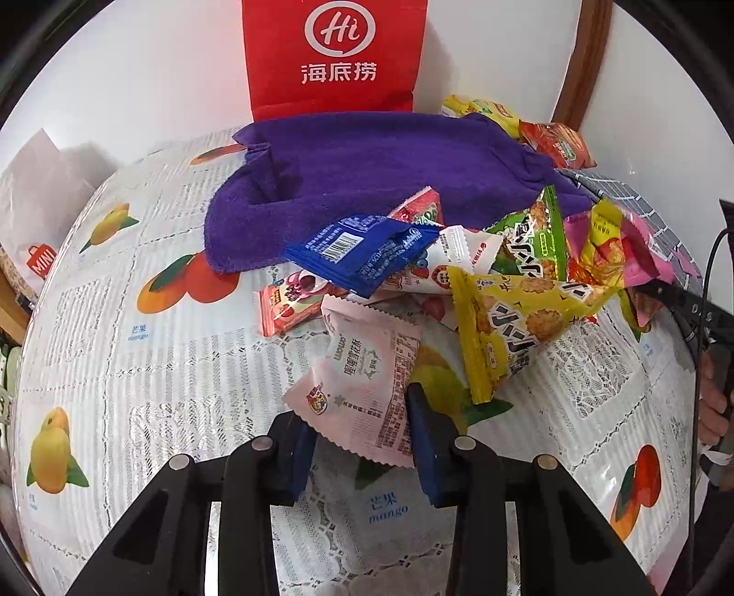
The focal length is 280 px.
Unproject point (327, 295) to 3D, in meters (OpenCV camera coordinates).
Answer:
(-0.016, -0.011, 0.129)

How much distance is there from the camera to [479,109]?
0.333 metres

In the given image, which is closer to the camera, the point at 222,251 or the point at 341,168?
the point at 222,251

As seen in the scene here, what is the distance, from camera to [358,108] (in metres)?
0.304

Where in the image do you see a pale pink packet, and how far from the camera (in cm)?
(367, 385), 10.7 cm

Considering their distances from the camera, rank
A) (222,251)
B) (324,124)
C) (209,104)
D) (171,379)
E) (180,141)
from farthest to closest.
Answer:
(180,141), (209,104), (324,124), (222,251), (171,379)

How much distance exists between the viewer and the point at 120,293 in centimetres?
15.6

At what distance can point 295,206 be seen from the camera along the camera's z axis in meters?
0.155

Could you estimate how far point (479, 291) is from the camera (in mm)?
132

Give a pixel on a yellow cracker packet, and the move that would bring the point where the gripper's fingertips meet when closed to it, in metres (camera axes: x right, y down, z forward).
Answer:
[519,321], offset (0.072, -0.033, -0.015)

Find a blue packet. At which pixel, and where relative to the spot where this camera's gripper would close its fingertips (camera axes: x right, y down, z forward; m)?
[363,252], offset (0.000, -0.065, -0.003)

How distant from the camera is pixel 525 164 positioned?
0.267m

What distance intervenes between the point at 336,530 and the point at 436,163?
1.067ft

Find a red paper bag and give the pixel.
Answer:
[335,55]

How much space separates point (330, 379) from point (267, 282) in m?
0.090

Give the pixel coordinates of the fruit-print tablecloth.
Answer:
(138, 358)

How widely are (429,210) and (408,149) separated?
0.593 feet

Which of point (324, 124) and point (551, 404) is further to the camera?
point (324, 124)

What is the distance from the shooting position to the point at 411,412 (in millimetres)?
100

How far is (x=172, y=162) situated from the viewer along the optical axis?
11.07 inches

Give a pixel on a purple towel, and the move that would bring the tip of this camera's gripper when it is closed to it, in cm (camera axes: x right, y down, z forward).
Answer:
(367, 174), offset (0.5, -16.9, 11.0)

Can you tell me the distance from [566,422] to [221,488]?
0.547 feet

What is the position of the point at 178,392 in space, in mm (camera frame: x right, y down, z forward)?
(-98, 39, 123)
